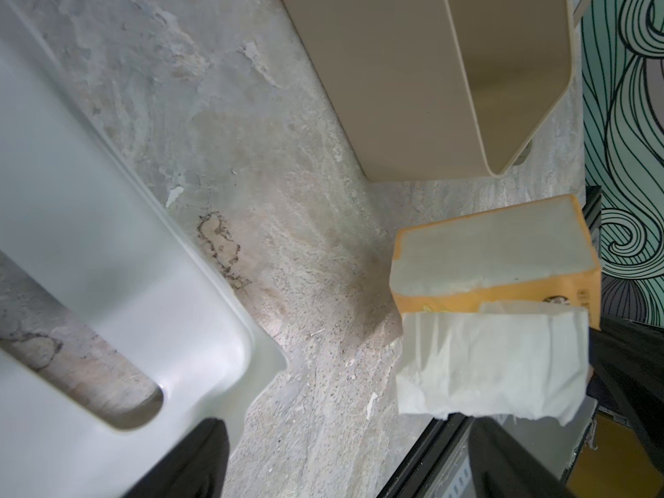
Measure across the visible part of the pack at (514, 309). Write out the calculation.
Actual size ≈ 10.0 cm
Edges: (398, 309), (599, 309)
Size in the image = 599 − 398 = 201 px
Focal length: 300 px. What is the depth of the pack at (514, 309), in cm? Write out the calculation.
Depth = focal length × actual size ÷ size in the image = 300 × 10.0 ÷ 201 = 14.9 cm
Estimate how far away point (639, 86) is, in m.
0.427
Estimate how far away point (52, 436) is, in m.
0.123
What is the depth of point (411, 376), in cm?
15.0
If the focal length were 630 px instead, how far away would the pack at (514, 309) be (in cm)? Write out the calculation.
Depth = focal length × actual size ÷ size in the image = 630 × 10.0 ÷ 201 = 31.3 cm
